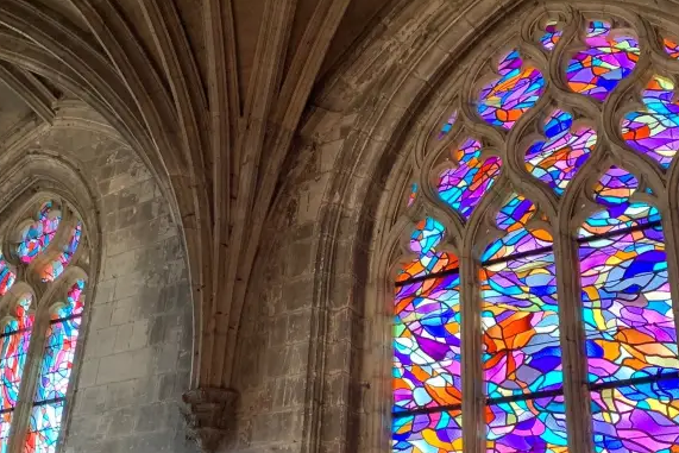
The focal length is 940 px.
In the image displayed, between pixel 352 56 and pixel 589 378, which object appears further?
pixel 352 56

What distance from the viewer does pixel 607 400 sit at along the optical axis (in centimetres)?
568

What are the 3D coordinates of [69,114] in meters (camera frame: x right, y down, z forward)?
(-2.86, -1.18, 9.96)

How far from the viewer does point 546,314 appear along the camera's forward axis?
246 inches

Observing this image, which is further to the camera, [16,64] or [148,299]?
[16,64]

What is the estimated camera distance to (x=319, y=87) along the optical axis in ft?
26.6

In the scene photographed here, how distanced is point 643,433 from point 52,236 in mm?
6523

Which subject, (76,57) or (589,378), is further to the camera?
(76,57)

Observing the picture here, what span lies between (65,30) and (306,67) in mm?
2316

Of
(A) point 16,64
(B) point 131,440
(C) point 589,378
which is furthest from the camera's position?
(A) point 16,64

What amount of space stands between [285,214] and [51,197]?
3.52m

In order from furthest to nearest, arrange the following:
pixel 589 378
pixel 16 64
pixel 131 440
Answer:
pixel 16 64, pixel 131 440, pixel 589 378

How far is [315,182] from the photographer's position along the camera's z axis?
25.3 feet

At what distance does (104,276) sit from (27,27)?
7.71ft

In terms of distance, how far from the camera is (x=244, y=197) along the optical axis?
25.0 feet

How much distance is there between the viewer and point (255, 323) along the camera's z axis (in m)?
7.32

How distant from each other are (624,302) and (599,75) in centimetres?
189

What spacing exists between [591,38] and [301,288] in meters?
2.91

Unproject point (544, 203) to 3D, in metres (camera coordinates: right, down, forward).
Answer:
(1.43, -0.16, 6.58)

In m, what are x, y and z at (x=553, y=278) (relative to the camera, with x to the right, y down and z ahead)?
(1.45, 0.36, 6.35)

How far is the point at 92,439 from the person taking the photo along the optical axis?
7.63 m

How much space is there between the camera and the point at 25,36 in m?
8.66

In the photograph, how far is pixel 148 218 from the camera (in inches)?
342
